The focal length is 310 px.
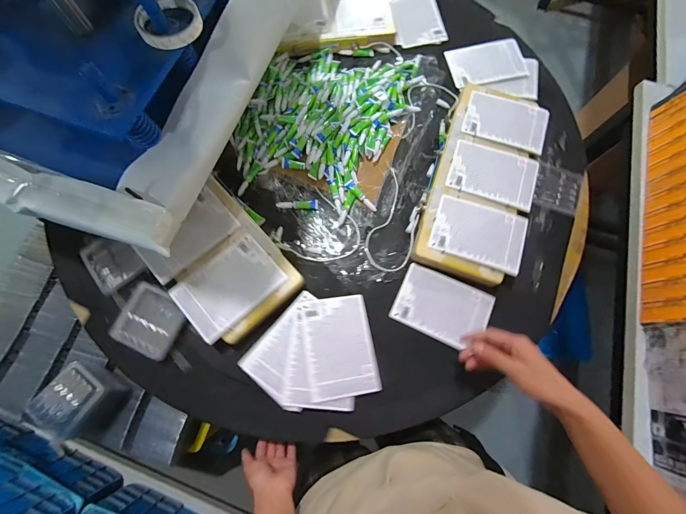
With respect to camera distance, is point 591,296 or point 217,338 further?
point 591,296

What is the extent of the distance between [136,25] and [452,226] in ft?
1.92

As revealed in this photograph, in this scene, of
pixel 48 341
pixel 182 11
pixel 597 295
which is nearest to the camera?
pixel 182 11

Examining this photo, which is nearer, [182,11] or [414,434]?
[182,11]

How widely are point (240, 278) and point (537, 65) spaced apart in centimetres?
81.0

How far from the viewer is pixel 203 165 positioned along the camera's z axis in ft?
1.62

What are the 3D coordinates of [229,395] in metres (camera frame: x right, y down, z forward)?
(-0.202, 0.245, 0.547)

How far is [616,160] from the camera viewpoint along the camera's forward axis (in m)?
1.07

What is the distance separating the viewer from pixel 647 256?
1.968 ft

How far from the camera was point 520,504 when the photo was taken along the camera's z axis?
243 mm

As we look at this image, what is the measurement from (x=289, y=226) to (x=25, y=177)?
1.297 feet

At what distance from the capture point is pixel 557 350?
127.8 cm

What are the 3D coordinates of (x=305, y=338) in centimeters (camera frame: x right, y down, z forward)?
(-6.5, 14.3, 53.9)

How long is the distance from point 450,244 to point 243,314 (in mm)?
394

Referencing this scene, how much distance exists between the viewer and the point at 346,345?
544 millimetres

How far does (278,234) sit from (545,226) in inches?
21.57

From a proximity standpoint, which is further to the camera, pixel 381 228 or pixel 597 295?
pixel 597 295

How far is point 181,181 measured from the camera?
0.47 m

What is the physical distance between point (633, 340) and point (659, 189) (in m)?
0.32

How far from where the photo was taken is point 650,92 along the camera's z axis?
2.407 feet

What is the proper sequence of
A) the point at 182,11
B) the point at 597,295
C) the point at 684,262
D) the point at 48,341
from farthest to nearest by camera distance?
the point at 597,295, the point at 48,341, the point at 684,262, the point at 182,11

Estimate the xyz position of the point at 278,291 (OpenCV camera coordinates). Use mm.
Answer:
(-114, 61, 547)

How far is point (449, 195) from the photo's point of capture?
23.77 inches
